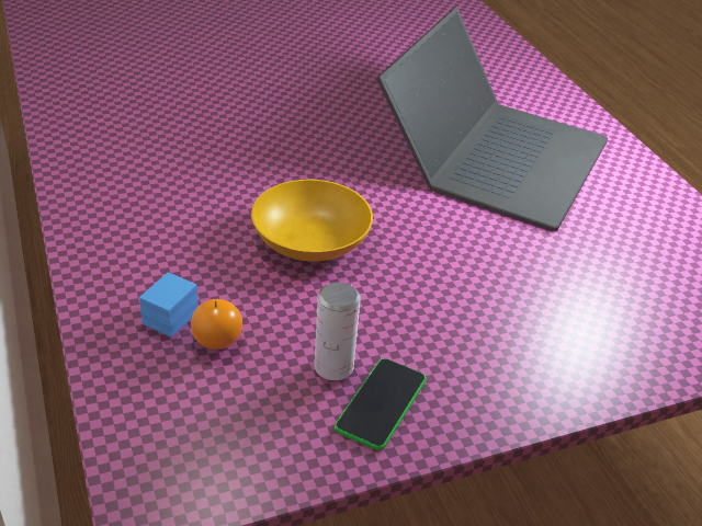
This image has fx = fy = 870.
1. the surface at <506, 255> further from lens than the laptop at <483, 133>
no
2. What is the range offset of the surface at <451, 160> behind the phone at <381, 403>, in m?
0.4
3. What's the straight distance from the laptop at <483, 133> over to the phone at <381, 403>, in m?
0.7
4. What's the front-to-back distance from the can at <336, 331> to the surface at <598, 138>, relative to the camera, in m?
0.6
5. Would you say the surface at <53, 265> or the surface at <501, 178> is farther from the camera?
surface at <501, 178>
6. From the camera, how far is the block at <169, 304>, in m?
1.2
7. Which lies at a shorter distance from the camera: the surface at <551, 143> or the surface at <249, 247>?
surface at <249, 247>
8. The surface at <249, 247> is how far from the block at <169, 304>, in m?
0.2
